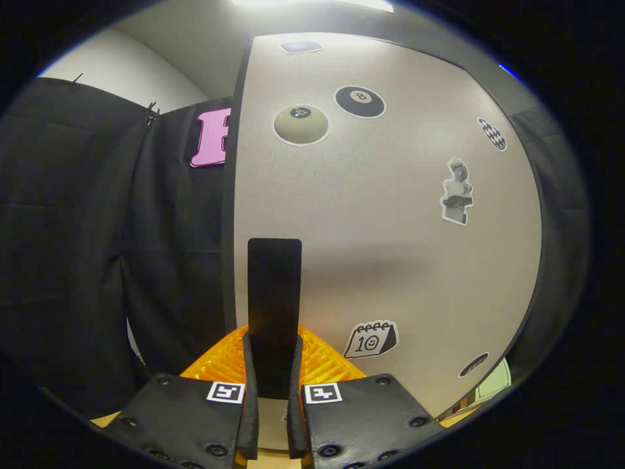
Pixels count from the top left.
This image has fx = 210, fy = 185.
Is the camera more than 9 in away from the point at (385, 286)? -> no
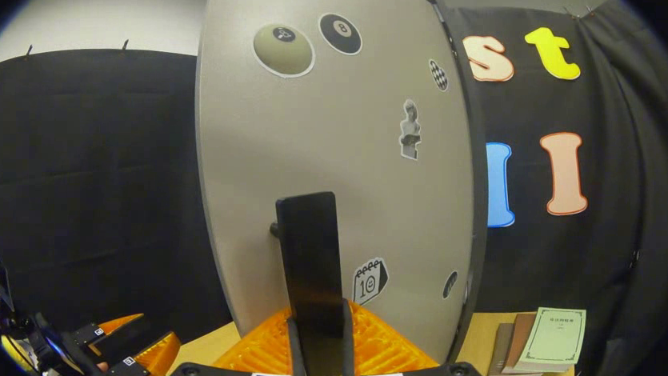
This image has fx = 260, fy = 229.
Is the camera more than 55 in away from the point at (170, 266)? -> no
